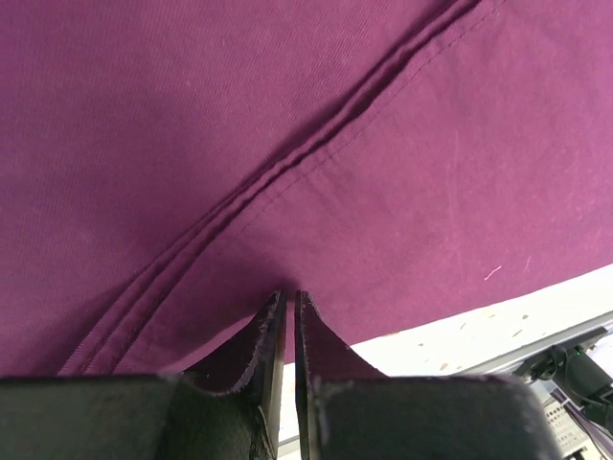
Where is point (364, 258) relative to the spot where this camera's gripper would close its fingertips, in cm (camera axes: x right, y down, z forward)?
(3.0, -1.4, 0.8)

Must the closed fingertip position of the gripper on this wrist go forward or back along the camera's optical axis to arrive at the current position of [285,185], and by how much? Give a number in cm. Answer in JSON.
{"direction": "back", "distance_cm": 2.7}

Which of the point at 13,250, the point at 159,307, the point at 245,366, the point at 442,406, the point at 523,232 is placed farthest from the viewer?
the point at 523,232

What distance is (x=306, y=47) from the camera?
99 mm

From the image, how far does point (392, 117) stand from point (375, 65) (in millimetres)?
17

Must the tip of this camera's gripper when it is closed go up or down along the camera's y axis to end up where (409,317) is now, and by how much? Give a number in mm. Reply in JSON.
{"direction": "down", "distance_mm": 21}

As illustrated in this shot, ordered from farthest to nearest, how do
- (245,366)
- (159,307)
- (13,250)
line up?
(159,307) → (13,250) → (245,366)

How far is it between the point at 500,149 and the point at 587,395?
53.1 cm

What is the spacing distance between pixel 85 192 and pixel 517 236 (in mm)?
190

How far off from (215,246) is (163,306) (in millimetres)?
29

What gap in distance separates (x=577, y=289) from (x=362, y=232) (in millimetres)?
354

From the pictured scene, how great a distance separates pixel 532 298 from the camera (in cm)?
33.9

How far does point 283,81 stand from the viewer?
0.335 feet

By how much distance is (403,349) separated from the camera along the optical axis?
0.28m

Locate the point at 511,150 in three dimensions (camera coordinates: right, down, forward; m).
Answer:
(0.081, -0.033, 0.150)

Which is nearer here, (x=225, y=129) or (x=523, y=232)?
(x=225, y=129)

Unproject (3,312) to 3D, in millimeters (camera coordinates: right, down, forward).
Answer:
(-94, 24, 112)

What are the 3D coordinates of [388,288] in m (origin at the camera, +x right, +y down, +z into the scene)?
(0.036, 0.026, 0.176)

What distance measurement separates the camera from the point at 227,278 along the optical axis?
135 mm

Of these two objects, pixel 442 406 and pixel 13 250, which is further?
pixel 13 250

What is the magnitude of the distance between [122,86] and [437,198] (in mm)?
116

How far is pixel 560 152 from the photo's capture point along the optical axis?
0.16m

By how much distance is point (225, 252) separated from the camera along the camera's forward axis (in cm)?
12.8

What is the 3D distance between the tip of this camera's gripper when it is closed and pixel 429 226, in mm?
65

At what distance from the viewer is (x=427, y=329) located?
0.28 m

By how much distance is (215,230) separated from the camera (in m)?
0.12
